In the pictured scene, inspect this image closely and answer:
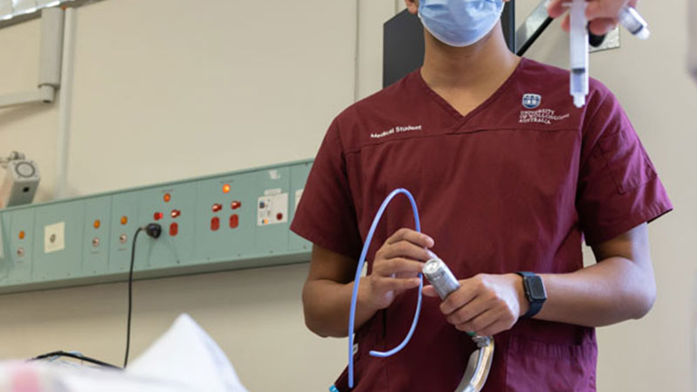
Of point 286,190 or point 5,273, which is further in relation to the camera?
point 5,273

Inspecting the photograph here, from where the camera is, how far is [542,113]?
6.34 ft

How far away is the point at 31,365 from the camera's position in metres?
0.64

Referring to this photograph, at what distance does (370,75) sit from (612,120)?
5.26 feet

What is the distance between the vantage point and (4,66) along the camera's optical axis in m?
4.45

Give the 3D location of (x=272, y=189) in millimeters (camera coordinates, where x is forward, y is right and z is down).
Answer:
(3421, -237, -22)

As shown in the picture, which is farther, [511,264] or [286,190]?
[286,190]

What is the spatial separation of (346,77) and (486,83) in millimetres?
1512

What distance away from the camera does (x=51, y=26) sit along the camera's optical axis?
169 inches

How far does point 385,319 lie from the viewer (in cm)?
192

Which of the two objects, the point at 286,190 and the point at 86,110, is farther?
the point at 86,110

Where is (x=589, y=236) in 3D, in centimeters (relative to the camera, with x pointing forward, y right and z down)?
(196, 43, 7)

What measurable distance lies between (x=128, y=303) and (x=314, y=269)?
6.11 feet

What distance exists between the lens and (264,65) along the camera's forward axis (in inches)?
147

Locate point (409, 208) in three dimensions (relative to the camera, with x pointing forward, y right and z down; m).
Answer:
(1.94, 0.11, 0.02)

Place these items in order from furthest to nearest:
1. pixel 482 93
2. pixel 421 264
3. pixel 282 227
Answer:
pixel 282 227
pixel 482 93
pixel 421 264

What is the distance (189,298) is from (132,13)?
1.15 m

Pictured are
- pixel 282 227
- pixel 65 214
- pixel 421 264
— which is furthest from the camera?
pixel 65 214

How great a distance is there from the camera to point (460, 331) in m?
1.83

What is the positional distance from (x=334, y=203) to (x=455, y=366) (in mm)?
404

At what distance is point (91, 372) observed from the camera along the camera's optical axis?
674mm

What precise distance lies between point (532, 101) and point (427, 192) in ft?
0.82

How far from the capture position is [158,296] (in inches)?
149
